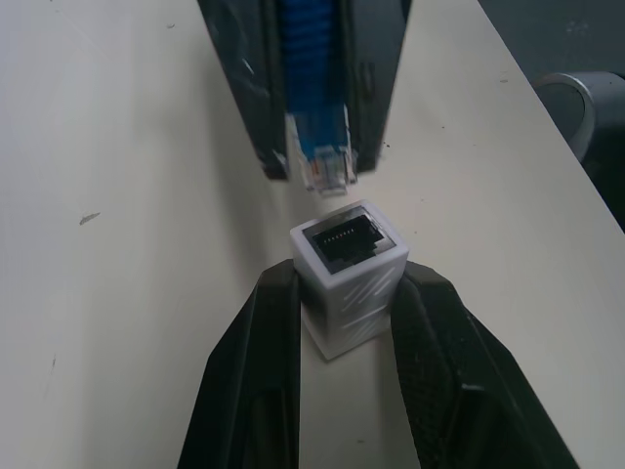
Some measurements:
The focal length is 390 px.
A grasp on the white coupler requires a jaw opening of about 2.3 centimetres.
